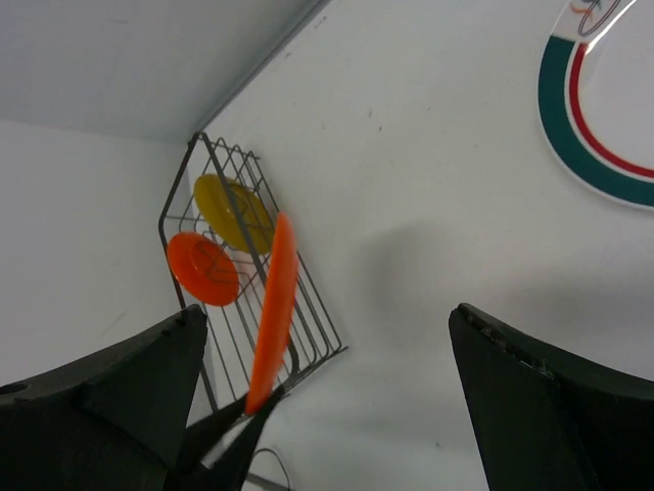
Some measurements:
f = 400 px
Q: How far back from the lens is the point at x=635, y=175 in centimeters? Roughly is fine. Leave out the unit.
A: 29
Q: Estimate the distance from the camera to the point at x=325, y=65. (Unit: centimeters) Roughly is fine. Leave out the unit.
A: 55
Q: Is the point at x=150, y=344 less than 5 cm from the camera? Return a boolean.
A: False
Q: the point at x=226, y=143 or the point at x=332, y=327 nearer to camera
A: point at x=332, y=327
